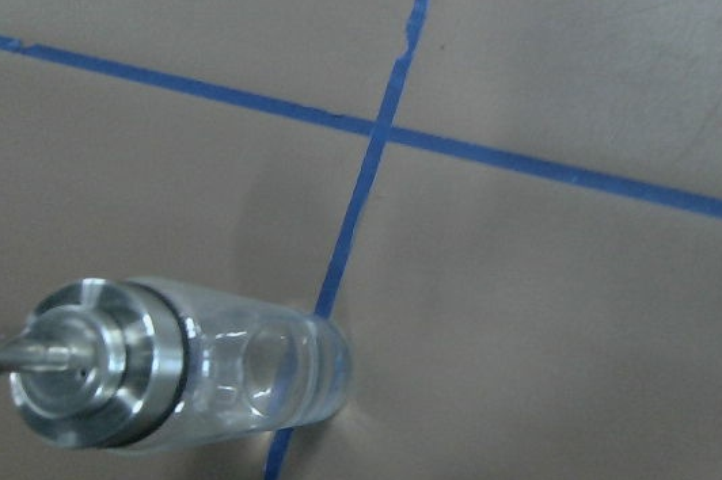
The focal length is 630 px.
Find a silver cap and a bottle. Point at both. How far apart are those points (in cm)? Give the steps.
Silver cap: at (97, 361), depth ≈ 18.6 cm
Bottle: at (139, 365), depth ≈ 19.3 cm
Offset in the image plane ≈ 1.0 cm
Depth offset = 19.3 - 18.6 = 0.7 cm
Straight-line distance = sqrt(offset in the image plane^2 + depth offset^2) = sqrt(1.0^2 + 0.7^2) = 1.2 cm
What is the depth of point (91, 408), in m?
0.186
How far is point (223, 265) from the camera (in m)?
0.369
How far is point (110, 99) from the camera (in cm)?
40.4
